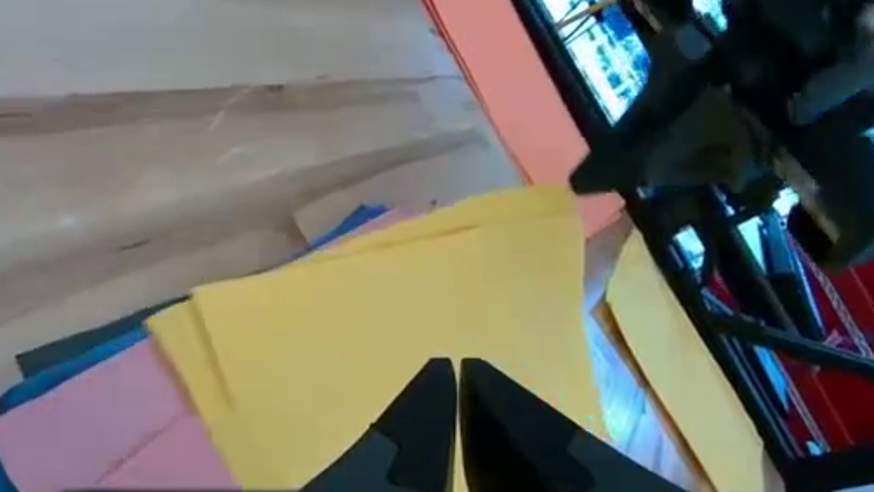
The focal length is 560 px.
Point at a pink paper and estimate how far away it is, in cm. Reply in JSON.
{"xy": [68, 437], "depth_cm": 14.6}
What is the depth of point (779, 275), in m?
1.183
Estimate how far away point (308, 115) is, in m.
0.293
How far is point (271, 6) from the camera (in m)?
0.310
